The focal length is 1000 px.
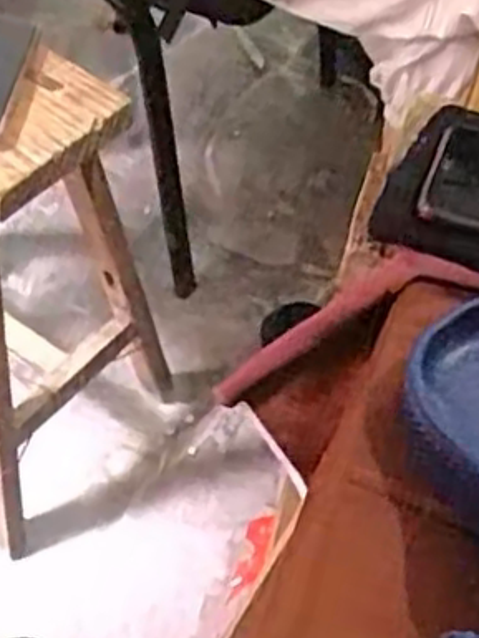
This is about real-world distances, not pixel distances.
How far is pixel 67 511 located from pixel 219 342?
1.016ft

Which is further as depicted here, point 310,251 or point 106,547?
point 310,251

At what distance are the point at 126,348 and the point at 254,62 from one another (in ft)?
2.733

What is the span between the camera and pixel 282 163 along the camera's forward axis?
1.642m

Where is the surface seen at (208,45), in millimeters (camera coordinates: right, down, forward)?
(-60, -497, 1831)

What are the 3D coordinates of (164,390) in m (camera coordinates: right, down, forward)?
(-0.094, 0.089, 1.239)

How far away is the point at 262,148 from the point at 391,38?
65.9 centimetres

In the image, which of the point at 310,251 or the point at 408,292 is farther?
the point at 310,251

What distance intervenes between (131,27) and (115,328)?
13.87 inches

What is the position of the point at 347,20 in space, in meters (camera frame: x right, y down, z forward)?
(0.107, -0.303, 1.040)

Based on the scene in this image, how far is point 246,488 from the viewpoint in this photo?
4.011 ft

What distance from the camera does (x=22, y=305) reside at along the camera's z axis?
4.507 ft

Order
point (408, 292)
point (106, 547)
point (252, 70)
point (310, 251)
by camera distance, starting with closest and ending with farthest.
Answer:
point (408, 292), point (106, 547), point (310, 251), point (252, 70)

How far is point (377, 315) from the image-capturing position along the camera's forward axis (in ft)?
1.849

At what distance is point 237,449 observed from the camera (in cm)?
126.4

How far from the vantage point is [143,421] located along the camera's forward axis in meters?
1.267

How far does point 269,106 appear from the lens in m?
1.738

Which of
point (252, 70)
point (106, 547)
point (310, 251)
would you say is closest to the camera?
point (106, 547)

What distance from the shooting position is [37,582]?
1082 millimetres

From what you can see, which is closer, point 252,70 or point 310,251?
point 310,251

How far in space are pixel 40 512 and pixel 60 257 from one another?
1.414ft

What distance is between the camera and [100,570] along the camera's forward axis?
111.6 centimetres

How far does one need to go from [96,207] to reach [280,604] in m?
0.635
